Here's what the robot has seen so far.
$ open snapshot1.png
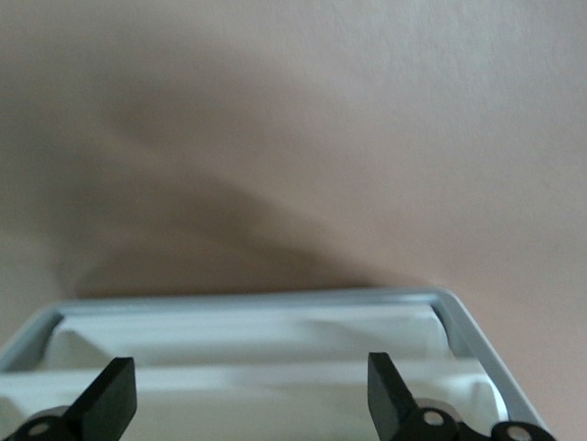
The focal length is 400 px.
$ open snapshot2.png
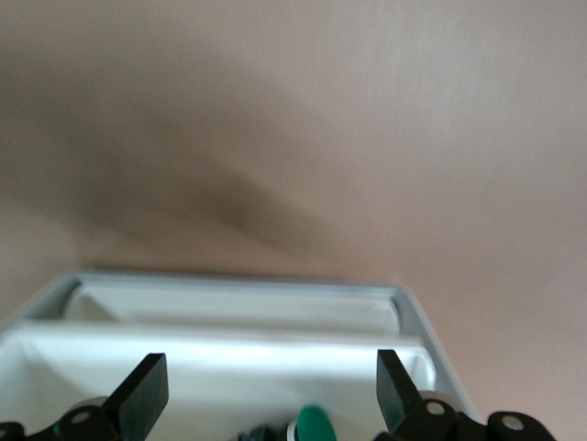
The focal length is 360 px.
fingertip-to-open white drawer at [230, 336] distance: 6 cm.
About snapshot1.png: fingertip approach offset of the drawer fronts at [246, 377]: 3 cm.
